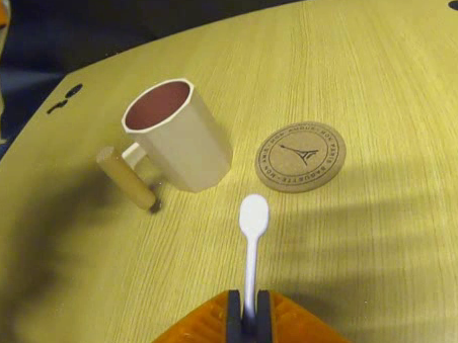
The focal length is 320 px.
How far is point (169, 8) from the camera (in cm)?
62.6
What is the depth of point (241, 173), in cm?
33.6
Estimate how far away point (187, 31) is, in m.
0.68
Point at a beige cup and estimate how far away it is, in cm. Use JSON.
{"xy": [168, 122], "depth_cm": 26.9}
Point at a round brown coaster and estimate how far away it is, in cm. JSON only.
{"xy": [303, 150], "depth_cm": 32.0}
